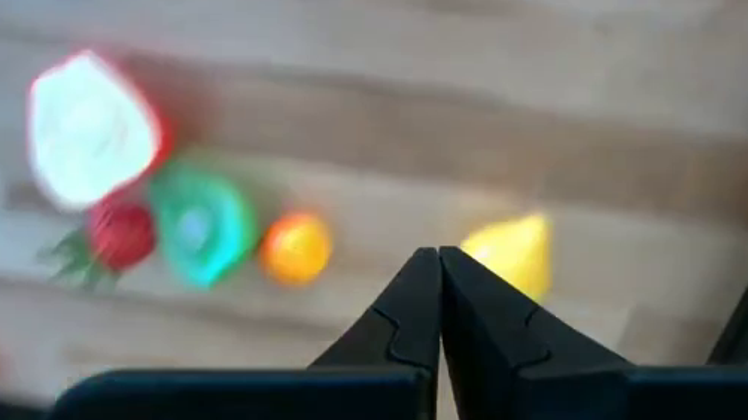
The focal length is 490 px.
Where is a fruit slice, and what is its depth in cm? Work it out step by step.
Pixel: (99, 145)
Edge pixels: (53, 69), (121, 188)
Size in pixels = sqrt((121 - 53)**2 + (188 - 69)**2) = 137 px
Actual size ~ 5.4 cm
Depth = focal length * actual size / size in pixels = 490 * 5.4 / 137 = 19.3 cm
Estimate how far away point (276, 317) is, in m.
0.257
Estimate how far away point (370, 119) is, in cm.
21.0
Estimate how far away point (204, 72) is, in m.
0.205
